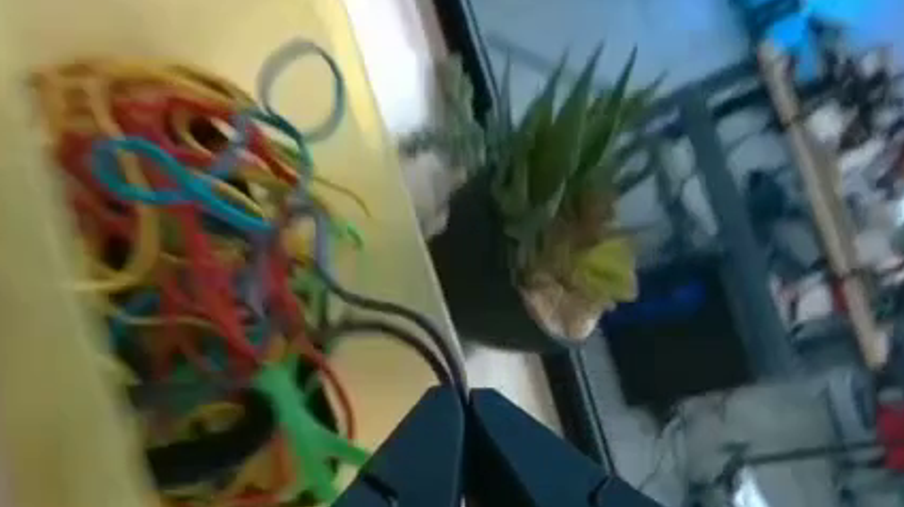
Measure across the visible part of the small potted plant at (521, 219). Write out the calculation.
Actual size ≈ 11.0 cm
Edges: (513, 347), (530, 105)
Size in pixels = √((530 - 513)² + (347 - 105)²) = 243 px
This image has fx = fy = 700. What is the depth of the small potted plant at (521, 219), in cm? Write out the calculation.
Depth = focal length × actual size / size in pixels = 700 × 11.0 / 243 = 31.7 cm
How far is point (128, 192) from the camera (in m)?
0.18
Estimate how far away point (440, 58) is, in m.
0.43
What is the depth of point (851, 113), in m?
2.87
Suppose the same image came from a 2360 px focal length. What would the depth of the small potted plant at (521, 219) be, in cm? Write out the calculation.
Depth = focal length × actual size / size in pixels = 2360 × 11.0 / 243 = 106.8 cm
